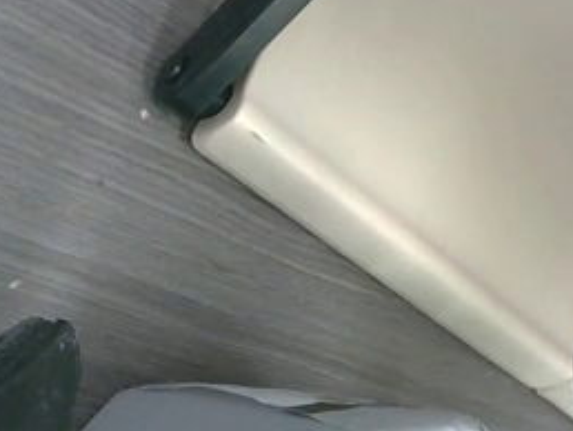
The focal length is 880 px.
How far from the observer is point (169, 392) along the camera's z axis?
275 mm

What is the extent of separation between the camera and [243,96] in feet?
0.973

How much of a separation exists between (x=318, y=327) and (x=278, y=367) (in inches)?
0.98

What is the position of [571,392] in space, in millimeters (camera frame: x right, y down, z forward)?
(144, 89, 431)

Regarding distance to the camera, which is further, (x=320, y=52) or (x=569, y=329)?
(x=569, y=329)

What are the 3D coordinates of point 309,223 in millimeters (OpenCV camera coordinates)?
(9, 3, 335)

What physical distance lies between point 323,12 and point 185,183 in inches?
3.18

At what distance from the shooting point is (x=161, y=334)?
30.4 cm

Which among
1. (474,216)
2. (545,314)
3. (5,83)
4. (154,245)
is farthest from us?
(545,314)

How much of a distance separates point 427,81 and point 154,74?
0.379 ft

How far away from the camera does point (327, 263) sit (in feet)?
1.159

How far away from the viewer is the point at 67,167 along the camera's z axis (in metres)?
0.285

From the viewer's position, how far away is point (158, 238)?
0.306m

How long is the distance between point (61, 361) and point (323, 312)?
216mm

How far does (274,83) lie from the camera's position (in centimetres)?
30.5

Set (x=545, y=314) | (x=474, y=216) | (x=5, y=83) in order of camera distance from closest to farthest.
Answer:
(x=5, y=83) → (x=474, y=216) → (x=545, y=314)

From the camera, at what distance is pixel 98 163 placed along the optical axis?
29.2 cm

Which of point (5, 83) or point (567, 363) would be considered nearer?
point (5, 83)

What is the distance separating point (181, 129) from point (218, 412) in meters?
0.110

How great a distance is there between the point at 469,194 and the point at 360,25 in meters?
0.089

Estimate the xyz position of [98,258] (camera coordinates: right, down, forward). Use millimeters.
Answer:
(-61, 14, 291)

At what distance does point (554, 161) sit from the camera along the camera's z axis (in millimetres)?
413
